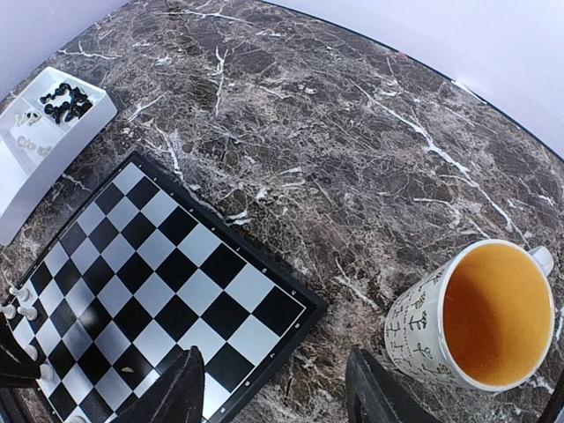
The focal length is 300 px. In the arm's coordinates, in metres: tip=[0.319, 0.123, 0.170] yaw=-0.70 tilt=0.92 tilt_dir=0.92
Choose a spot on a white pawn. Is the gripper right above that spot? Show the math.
White pawn: at (30, 313)
Spot straight below the gripper: (286, 359)
Error right in the image ≈ -0.278 m
Error up in the image ≈ 0.016 m
Image right, in the arm's axes = (cos(yaw), sin(yaw)) = (cos(-0.70), sin(-0.70)) = (0.765, -0.644)
Image up, in the arm's axes = (-sin(yaw), cos(yaw)) = (0.644, 0.765)
Move = error right × image right + error up × image up = -0.278 × (0.765, -0.644) + 0.016 × (0.644, 0.765) = (-0.202, 0.191) m
Goal = tip + move = (0.319, 0.123) + (-0.202, 0.191) = (0.117, 0.314) m
Length of the move = √((-0.202)² + 0.191²) = 0.278 m
Lined up (within 0.02 m)? 0.278 ≥ 0.02, so no
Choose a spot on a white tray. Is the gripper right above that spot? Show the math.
White tray: at (71, 140)
Spot straight below the gripper: (286, 359)
Error right in the image ≈ -0.289 m
Error up in the image ≈ 0.248 m
Image right, in the arm's axes = (cos(yaw), sin(yaw)) = (cos(-0.70), sin(-0.70)) = (0.765, -0.644)
Image up, in the arm's axes = (-sin(yaw), cos(yaw)) = (0.644, 0.765)
Move = error right × image right + error up × image up = -0.289 × (0.765, -0.644) + 0.248 × (0.644, 0.765) = (-0.061, 0.376) m
Goal = tip + move = (0.319, 0.123) + (-0.061, 0.376) = (0.258, 0.499) m
Length of the move = √((-0.061)² + 0.376²) = 0.381 m
Lined up (within 0.02 m)? 0.381 ≥ 0.02, so no
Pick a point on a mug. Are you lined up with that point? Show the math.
Mug: at (472, 326)
Spot straight below the gripper: (286, 359)
Error right in the image ≈ 0.154 m
Error up in the image ≈ 0.011 m
Image right, in the arm's axes = (cos(yaw), sin(yaw)) = (cos(-0.70), sin(-0.70)) = (0.765, -0.644)
Image up, in the arm's axes = (-sin(yaw), cos(yaw)) = (0.644, 0.765)
Move = error right × image right + error up × image up = 0.154 × (0.765, -0.644) + 0.011 × (0.644, 0.765) = (0.125, -0.091) m
Goal = tip + move = (0.319, 0.123) + (0.125, -0.091) = (0.444, 0.032) m
Length of the move = √(0.125² + (-0.091)²) = 0.155 m
Lined up (within 0.02 m)? 0.155 ≥ 0.02, so no
